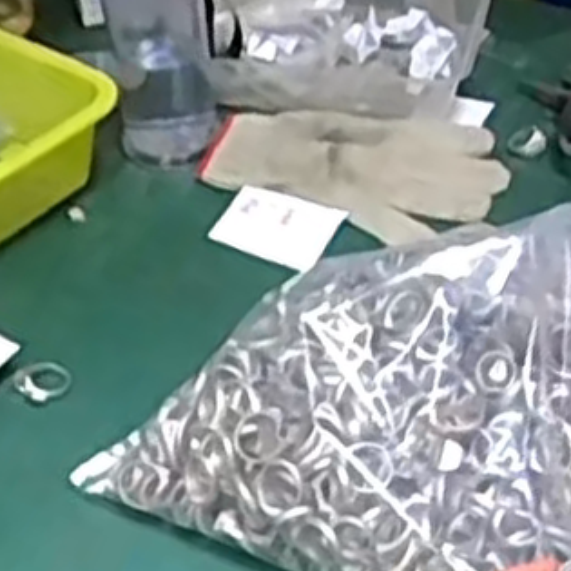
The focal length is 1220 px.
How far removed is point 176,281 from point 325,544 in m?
0.27

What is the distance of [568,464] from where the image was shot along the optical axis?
22.62 inches

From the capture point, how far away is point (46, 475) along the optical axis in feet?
2.12

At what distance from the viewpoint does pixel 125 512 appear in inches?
24.23

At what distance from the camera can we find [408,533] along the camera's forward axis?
537 mm

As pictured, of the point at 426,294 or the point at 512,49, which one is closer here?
the point at 426,294

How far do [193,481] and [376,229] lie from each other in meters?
0.26

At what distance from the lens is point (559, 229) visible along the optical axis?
572 mm

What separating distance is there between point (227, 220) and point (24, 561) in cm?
27.4

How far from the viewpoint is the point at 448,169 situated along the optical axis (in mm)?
828

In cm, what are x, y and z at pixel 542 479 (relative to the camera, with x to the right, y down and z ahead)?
(12.1, 9.1, 56.4)

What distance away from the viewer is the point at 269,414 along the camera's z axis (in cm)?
56.9

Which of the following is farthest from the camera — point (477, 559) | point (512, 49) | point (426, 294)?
point (512, 49)

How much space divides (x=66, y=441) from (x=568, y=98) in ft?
1.45

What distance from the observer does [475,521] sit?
1.839ft

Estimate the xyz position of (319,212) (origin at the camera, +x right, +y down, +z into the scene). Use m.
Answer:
(0.023, -0.046, 0.791)

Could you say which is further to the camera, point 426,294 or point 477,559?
point 426,294

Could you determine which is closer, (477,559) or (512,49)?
(477,559)

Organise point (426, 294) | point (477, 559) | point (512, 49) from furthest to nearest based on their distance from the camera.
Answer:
point (512, 49), point (426, 294), point (477, 559)

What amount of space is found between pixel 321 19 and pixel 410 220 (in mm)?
220

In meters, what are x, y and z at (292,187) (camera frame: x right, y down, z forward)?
(0.006, -0.065, 0.822)

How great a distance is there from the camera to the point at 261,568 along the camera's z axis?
1.905ft

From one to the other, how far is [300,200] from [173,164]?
108mm
